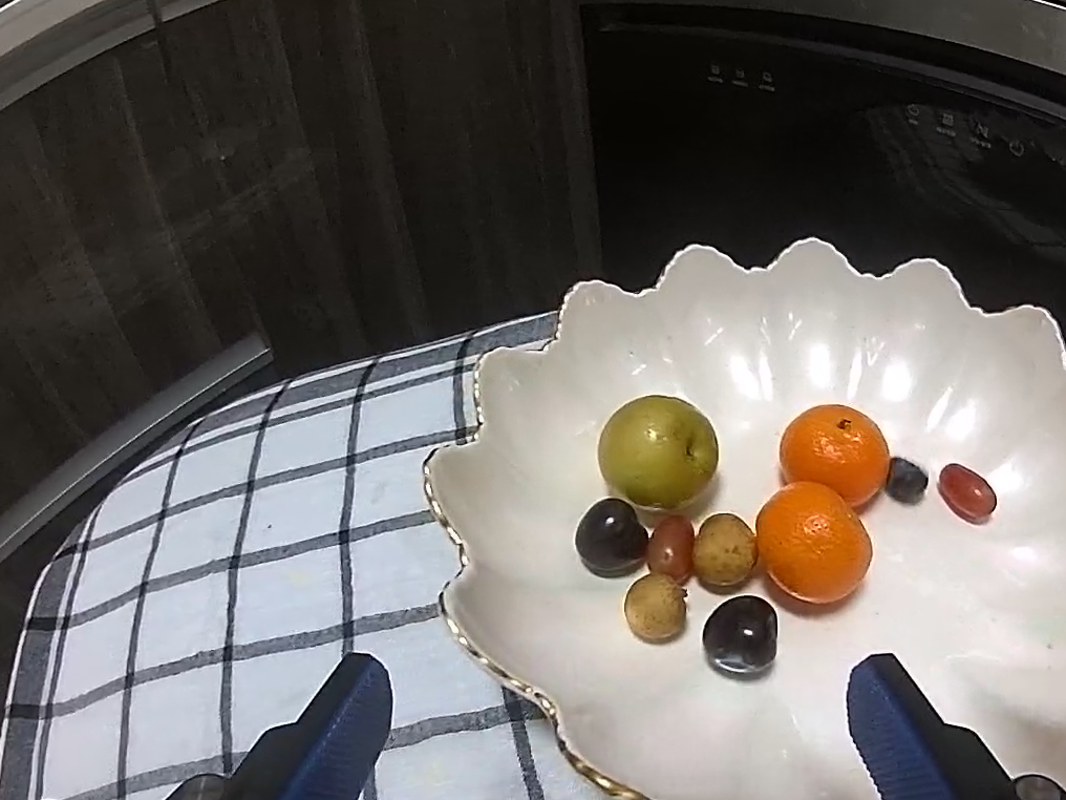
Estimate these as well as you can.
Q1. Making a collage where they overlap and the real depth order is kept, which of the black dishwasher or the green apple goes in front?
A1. the green apple

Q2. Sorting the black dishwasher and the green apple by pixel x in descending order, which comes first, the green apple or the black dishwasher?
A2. the black dishwasher

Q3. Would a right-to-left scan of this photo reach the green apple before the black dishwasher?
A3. no

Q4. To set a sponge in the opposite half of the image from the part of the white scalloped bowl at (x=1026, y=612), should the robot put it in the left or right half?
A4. left

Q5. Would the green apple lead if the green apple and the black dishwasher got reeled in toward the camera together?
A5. yes

